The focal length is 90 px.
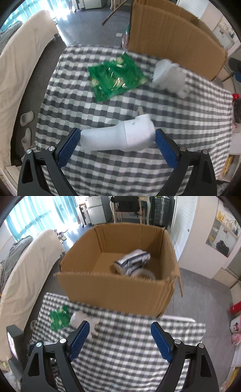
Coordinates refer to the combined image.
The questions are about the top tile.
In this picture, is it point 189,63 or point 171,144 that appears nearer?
point 171,144

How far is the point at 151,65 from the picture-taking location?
168 mm

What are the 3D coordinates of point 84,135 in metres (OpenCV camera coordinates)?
(-0.045, 0.044, 0.109)

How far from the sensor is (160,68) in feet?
0.46

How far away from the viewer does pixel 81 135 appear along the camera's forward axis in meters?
0.11

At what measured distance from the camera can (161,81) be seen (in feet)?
0.42

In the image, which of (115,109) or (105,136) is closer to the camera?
(105,136)

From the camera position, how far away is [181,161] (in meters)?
0.05

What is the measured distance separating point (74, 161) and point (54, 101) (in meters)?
0.11

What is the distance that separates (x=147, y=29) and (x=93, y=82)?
0.451 feet

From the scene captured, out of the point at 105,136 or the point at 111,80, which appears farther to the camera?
the point at 111,80

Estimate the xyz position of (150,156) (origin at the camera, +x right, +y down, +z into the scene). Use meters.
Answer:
(0.051, 0.090, 0.129)

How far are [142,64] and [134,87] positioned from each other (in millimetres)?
53

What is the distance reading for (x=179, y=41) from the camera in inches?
4.74

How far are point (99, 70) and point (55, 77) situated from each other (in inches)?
3.89

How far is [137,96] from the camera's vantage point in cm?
15.2

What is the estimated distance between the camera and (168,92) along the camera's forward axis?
0.513ft

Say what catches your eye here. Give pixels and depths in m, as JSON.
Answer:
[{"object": "checked desk", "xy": [150, 173], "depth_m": 0.121}, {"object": "checked worktop", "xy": [188, 120], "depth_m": 0.146}, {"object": "white tube", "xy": [119, 136], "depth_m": 0.101}, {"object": "green foil packet", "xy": [116, 78], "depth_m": 0.154}, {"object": "crumpled white wad", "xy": [170, 77], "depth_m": 0.121}]
